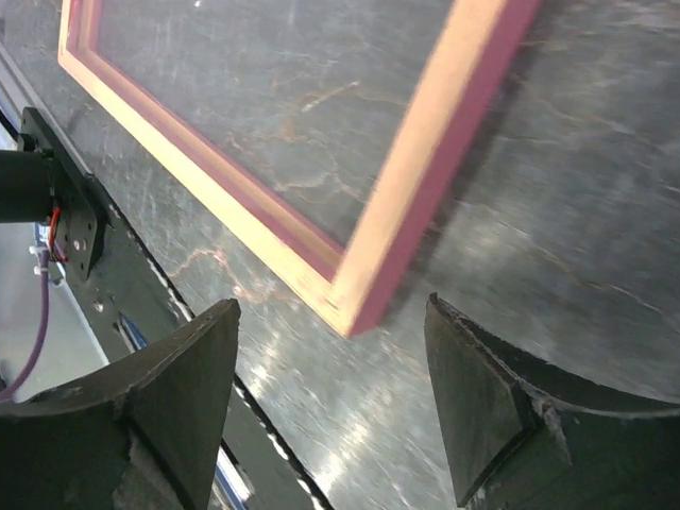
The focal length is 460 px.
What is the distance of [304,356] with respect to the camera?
0.222 m

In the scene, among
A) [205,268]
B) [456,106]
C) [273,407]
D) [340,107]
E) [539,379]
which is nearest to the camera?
[539,379]

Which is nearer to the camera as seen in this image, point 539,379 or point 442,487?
point 539,379

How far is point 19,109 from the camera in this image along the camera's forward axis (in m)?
0.487

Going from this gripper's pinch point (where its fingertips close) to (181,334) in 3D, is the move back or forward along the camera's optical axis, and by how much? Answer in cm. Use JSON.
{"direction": "back", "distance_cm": 4.1}

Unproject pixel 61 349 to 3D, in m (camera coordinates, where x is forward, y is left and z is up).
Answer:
(0.453, 0.279, -0.094)

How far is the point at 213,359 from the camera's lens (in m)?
0.115

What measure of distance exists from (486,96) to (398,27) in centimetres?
4.8

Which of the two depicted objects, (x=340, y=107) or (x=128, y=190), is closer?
(x=340, y=107)

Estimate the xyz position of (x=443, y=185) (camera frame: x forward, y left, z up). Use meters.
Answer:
(0.162, -0.036, 0.024)

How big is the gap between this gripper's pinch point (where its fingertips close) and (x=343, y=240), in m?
0.054

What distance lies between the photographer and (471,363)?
98mm

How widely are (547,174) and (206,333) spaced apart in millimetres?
110

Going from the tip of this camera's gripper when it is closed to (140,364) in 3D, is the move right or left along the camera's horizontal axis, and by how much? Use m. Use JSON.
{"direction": "left", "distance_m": 0.036}

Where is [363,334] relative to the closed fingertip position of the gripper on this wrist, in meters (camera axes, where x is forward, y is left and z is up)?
(0.046, -0.013, -0.016)

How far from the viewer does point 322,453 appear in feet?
0.721

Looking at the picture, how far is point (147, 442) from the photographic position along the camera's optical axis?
0.250 ft

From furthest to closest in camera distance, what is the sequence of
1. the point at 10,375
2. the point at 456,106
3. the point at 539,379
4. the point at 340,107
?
the point at 10,375 > the point at 340,107 > the point at 456,106 > the point at 539,379

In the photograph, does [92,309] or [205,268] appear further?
[92,309]

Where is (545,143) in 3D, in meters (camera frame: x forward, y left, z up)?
(0.141, -0.063, 0.034)

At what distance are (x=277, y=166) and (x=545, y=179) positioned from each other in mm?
125

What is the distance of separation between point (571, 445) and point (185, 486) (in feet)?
0.250

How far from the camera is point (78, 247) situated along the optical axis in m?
0.374

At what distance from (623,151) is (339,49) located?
0.116 metres

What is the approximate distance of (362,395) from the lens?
0.199 meters

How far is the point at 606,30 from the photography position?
12.7 cm

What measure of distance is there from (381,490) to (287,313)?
0.295 feet
